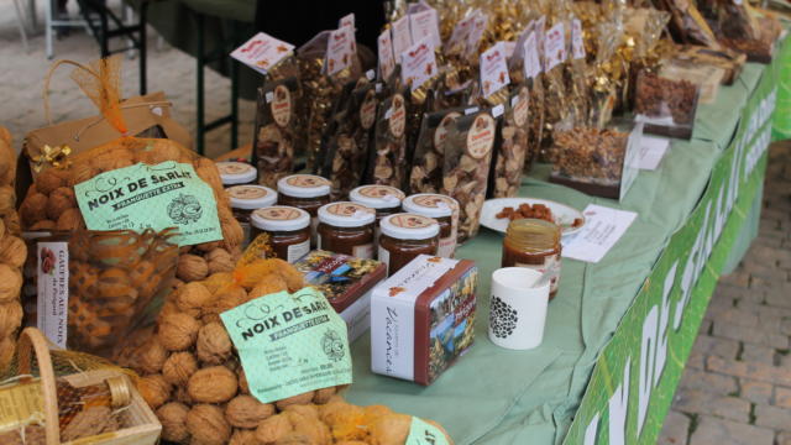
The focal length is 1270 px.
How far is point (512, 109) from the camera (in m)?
1.923
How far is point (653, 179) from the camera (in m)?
2.194
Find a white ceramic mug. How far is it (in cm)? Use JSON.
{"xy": [518, 308], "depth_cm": 150.7}
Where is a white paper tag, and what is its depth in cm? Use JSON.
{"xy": [53, 291], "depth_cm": 129.1}
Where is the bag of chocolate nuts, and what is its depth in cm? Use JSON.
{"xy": [469, 167], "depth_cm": 178.4}
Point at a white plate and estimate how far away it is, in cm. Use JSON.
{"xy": [513, 203], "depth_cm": 197.2}
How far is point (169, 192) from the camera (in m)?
1.345
